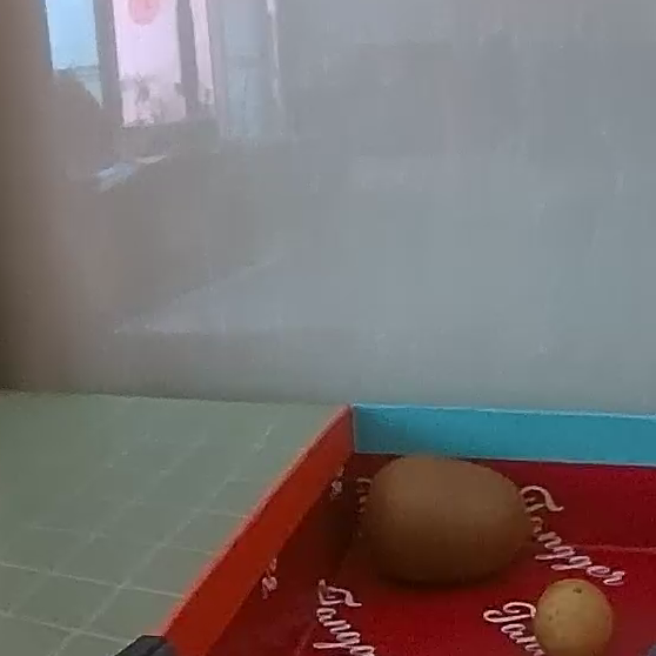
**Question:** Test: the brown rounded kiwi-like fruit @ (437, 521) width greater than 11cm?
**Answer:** no

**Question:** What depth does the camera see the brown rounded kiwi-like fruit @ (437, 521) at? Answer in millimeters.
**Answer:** 306mm

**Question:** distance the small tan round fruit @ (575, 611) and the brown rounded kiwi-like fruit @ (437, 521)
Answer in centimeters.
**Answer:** 6.2cm

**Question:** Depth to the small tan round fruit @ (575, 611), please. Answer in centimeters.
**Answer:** 26.8cm

